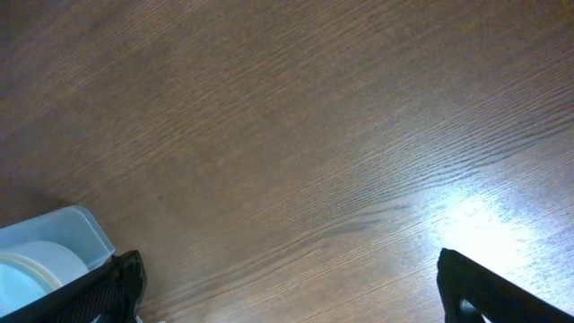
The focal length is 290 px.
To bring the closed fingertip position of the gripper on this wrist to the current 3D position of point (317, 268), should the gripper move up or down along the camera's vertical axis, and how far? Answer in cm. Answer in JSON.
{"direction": "down", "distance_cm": 8.5}

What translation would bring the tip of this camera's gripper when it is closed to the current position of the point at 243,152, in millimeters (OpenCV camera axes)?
(-42, -43, 205)

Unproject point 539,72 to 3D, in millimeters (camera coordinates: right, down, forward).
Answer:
(237, -82, 268)

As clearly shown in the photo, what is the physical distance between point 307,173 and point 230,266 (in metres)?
0.139

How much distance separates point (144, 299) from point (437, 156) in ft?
1.197

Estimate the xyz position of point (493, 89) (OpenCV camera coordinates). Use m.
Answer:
(0.198, -0.067, 0.273)

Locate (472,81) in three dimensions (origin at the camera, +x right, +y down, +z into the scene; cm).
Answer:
(17.8, -7.5, 27.3)

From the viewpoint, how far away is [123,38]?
0.285 m

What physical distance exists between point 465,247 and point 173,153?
1.064ft

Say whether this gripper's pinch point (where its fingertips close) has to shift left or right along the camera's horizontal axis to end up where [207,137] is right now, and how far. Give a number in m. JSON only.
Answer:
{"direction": "left", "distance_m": 0.079}

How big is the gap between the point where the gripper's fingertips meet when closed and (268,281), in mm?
255

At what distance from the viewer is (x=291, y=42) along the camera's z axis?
0.276 metres

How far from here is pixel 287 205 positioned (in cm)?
30.9

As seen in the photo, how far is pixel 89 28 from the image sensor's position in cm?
28.5

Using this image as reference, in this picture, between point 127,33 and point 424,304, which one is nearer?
point 127,33

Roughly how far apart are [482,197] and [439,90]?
0.119 meters

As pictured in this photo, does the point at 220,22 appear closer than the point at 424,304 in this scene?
Yes

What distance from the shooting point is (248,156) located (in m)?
0.301

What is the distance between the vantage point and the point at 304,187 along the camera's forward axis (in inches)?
11.95

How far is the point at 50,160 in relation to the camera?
1.033ft

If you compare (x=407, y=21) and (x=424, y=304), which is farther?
(x=424, y=304)

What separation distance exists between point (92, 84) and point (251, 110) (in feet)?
0.545

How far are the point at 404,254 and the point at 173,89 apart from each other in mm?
297

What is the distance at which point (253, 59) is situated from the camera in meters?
0.281

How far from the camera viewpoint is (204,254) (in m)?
0.326
